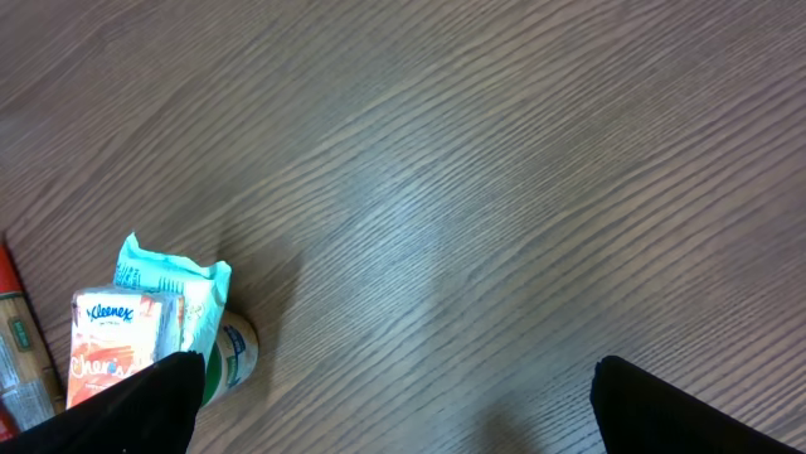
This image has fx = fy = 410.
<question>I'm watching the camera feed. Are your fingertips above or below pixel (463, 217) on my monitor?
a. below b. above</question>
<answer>a. below</answer>
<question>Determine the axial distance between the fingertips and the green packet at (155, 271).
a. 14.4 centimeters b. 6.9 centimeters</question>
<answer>a. 14.4 centimeters</answer>
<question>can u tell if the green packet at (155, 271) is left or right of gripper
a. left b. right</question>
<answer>a. left</answer>
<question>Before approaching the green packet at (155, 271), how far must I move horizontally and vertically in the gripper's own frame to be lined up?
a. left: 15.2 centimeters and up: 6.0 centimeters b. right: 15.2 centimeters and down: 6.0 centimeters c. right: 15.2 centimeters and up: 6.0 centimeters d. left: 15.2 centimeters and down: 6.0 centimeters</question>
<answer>d. left: 15.2 centimeters and down: 6.0 centimeters</answer>
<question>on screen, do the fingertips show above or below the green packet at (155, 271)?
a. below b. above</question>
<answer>a. below</answer>
